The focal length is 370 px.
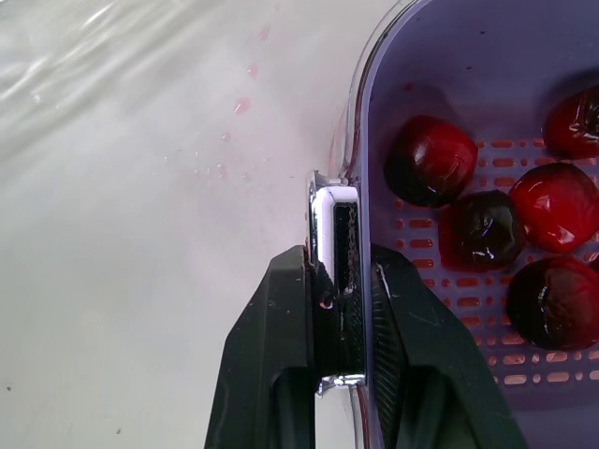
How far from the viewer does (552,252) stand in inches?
5.01

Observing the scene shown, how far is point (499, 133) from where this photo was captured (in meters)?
0.134

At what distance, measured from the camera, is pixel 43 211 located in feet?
0.466

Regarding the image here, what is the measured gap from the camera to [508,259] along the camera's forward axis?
12.2cm

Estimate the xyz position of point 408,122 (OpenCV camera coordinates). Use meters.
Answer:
(0.036, -0.035, 0.124)

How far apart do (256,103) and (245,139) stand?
0.016 meters

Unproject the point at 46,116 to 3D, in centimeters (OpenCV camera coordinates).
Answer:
(-10.1, -4.3, 14.2)

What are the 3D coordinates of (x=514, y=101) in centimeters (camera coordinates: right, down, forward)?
(7.6, -4.5, 13.0)

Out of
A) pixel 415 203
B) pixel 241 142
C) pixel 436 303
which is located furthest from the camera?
pixel 241 142

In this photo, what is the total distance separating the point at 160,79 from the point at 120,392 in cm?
12.6

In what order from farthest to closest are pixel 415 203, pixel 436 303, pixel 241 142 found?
pixel 241 142 → pixel 415 203 → pixel 436 303

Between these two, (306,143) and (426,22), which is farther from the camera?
(306,143)

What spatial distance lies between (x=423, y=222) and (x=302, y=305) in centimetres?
7.8

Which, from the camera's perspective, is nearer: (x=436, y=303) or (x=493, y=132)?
(x=436, y=303)

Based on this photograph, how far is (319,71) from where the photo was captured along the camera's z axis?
15.1cm

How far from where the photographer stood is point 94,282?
14.3 cm

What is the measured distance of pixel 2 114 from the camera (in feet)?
0.462

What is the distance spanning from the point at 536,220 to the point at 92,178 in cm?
16.5

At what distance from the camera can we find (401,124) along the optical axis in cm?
12.7

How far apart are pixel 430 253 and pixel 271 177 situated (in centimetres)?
6.8

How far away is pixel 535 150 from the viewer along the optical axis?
0.136 meters

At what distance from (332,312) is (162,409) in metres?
0.108

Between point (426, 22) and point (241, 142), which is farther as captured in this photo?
point (241, 142)
